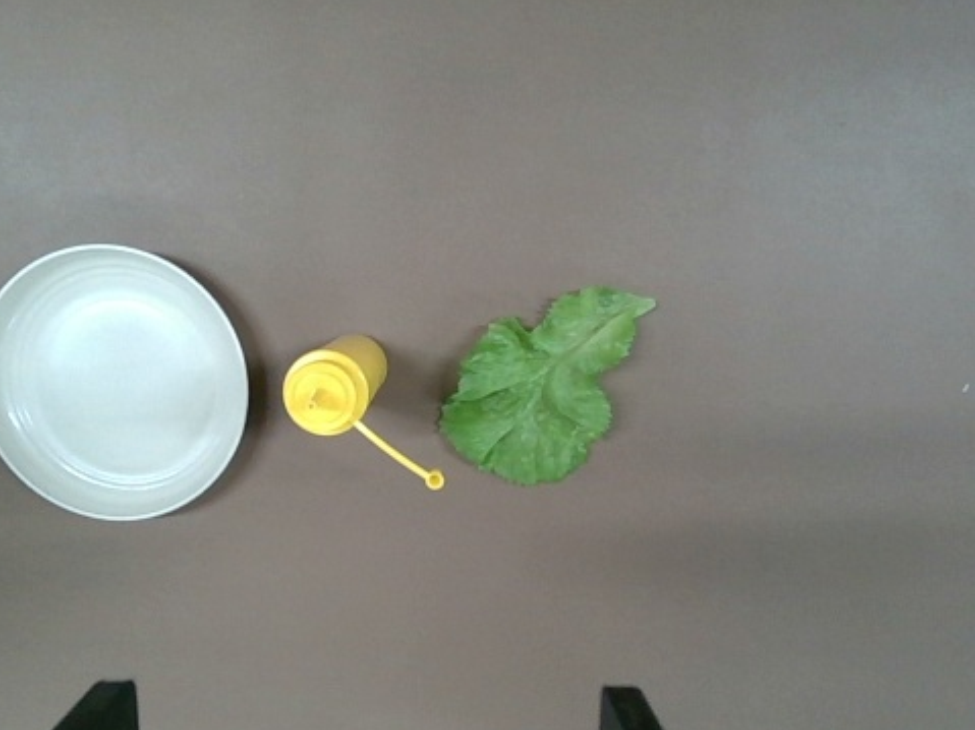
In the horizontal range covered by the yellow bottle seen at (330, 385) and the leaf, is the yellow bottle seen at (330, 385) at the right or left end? Left
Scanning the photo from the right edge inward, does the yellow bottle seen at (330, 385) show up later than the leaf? Yes
